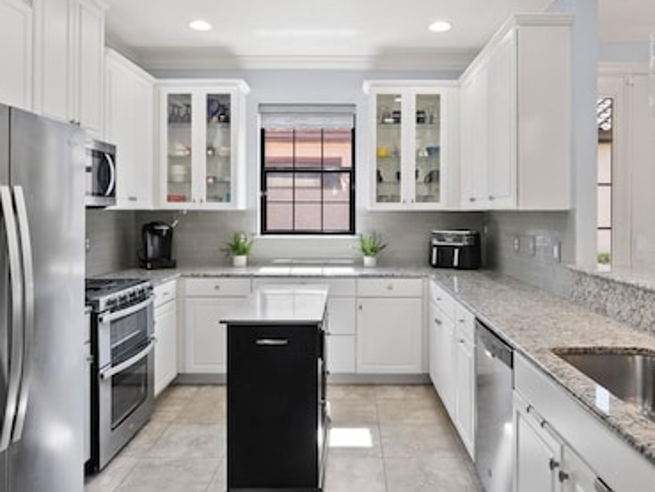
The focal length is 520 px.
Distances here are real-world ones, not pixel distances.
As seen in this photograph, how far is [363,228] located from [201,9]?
224 cm

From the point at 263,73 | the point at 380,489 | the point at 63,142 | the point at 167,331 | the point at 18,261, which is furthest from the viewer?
the point at 263,73

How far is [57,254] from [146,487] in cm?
133

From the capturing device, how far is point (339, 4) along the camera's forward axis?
331cm

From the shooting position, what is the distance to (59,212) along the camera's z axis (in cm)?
211

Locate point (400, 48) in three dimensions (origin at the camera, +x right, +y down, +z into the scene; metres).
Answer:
(0.61, -1.66, 4.28)

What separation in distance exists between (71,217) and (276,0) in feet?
6.34

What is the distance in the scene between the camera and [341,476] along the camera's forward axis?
9.18 feet

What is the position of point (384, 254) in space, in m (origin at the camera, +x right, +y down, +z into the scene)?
(0.52, 0.07, 4.71)

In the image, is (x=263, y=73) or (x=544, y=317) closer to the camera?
(x=544, y=317)

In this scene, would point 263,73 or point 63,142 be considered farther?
point 263,73

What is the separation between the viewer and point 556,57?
279 cm

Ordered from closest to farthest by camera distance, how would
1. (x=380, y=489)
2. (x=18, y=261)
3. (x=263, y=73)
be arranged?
(x=18, y=261) → (x=380, y=489) → (x=263, y=73)

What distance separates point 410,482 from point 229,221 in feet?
9.12

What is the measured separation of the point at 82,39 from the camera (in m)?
3.05

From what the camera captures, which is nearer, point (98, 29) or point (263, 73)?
point (98, 29)

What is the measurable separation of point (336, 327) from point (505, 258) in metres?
1.44

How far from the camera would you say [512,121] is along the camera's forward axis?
2.91m

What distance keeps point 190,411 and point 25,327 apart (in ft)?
6.86

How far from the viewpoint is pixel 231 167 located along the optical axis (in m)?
4.42

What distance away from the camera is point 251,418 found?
94.8 inches

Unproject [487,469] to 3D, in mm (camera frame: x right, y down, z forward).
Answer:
(724, 1001, 2406)

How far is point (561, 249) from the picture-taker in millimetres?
3013
